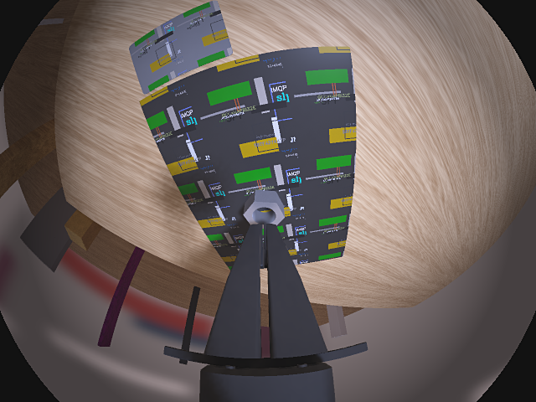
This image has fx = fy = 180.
The nut located at (264, 201) lies roughly 20 millimeters from the fingertips.
The book located at (265, 146) lies roughly 64 millimeters from the fingertips.
The card located at (180, 46) lies roughly 164 millimeters from the fingertips.
The point at (355, 208) lies roughly 118 millimeters from the fingertips.
The point at (176, 51) lies roughly 162 millimeters from the fingertips.
The point at (275, 2) lies roughly 181 millimeters from the fingertips.
